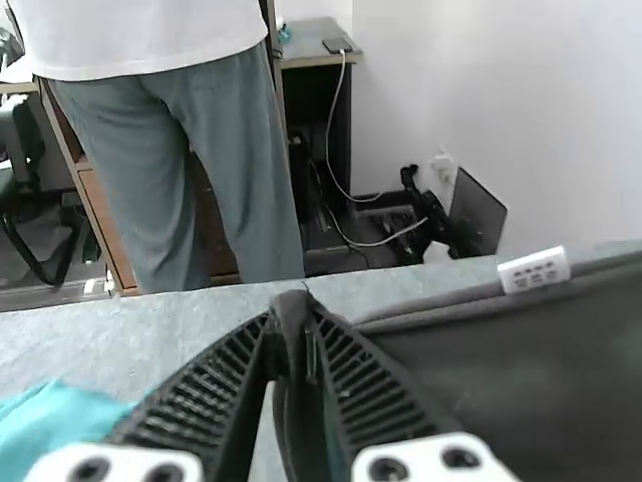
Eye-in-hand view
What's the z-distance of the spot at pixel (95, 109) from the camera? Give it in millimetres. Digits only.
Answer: 741
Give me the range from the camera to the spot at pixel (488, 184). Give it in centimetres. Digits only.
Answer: 130.6
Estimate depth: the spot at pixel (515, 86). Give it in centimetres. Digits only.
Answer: 111.2
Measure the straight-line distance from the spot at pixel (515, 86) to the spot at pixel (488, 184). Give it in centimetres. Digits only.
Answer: 28.9
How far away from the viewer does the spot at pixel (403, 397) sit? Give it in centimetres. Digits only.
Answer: 9.1
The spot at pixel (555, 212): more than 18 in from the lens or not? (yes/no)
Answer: yes
